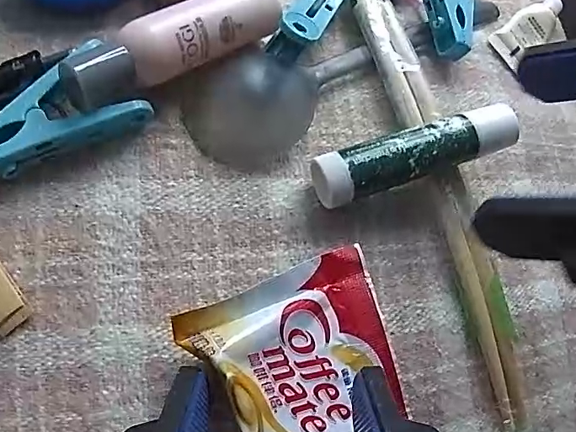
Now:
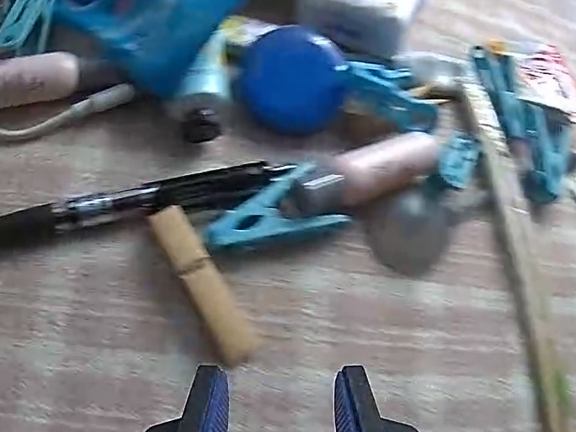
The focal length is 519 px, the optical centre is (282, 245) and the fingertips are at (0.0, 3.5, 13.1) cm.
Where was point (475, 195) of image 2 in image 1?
[348, 55]
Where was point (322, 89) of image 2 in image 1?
out of view
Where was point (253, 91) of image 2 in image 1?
out of view
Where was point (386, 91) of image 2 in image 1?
out of view
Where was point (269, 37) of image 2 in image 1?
out of view
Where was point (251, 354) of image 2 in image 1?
[21, 315]
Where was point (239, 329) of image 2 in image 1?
out of view
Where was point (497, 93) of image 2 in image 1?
out of view
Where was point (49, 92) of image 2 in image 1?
out of view
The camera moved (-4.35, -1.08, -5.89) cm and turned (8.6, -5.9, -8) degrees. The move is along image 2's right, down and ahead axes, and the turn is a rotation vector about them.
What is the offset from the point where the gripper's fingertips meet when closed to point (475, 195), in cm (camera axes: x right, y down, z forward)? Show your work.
Match in image 1: (348, 55)
Lens distortion: too large to triangulate
Estimated depth ≈ 23.7 cm
Right of the camera ≈ 9.3 cm
Down from the camera ≈ -2.4 cm
From the fingertips = (right, down, depth) − fingertips = (9.3, -2.4, 23.7) − (0.0, 3.5, 13.1) = (9.3, -5.9, 10.6) cm
Between the fingers? no
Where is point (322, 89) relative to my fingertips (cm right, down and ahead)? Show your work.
Match in image 1: out of view, so can't triangulate
Estimated depth ≈ 21.4 cm
Right of the camera ≈ 1.7 cm
Down from the camera ≈ -6.7 cm
From the fingertips = (right, down, depth) − fingertips = (1.7, -6.7, 21.4) − (0.0, 3.5, 13.1) = (1.7, -10.2, 8.3) cm
Between the fingers? no
